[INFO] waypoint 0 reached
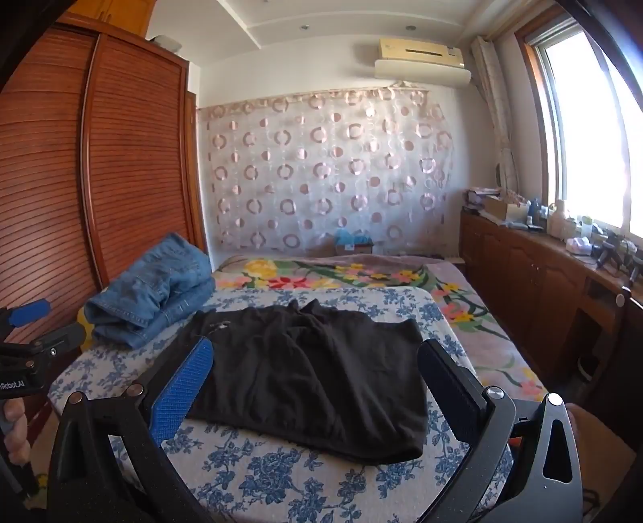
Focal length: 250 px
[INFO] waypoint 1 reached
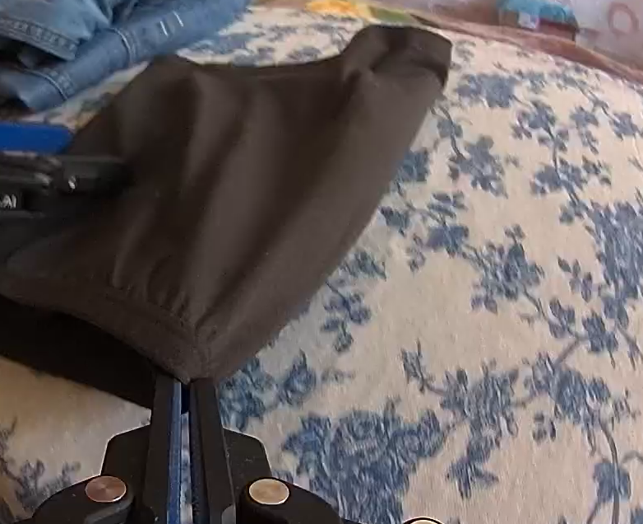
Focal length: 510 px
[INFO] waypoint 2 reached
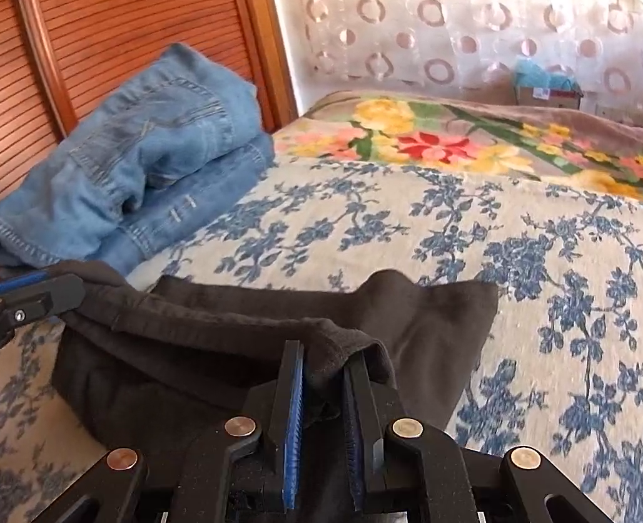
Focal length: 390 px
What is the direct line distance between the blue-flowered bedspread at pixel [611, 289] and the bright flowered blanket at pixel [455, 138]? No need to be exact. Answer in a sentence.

The distance from the blue-flowered bedspread at pixel [611, 289] to the bright flowered blanket at pixel [455, 138] is 92 cm.

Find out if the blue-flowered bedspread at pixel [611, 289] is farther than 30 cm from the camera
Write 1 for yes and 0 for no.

0

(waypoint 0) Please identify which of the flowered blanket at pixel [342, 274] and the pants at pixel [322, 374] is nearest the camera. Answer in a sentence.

For the flowered blanket at pixel [342, 274] versus the pants at pixel [322, 374], closer to the camera is the pants.

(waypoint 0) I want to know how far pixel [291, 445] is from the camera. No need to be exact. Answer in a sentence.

Pixel [291, 445] has a depth from the camera of 21 cm.

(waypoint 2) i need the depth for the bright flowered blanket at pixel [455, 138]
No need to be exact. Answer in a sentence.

The bright flowered blanket at pixel [455, 138] appears at a camera distance of 101 cm.

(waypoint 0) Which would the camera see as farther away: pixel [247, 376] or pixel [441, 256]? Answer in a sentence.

Of pixel [247, 376] and pixel [441, 256], the camera is farther from pixel [441, 256].

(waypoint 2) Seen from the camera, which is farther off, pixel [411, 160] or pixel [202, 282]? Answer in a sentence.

Of the two, pixel [411, 160] and pixel [202, 282], the farther is pixel [411, 160].

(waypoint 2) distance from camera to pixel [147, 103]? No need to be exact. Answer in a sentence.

Along the camera's viewing axis, pixel [147, 103] is 30 cm out.

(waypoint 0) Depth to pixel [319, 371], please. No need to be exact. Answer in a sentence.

The depth of pixel [319, 371] is 30 cm.

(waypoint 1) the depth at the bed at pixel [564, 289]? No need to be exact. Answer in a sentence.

Along the camera's viewing axis, the bed at pixel [564, 289] is 21 cm out.

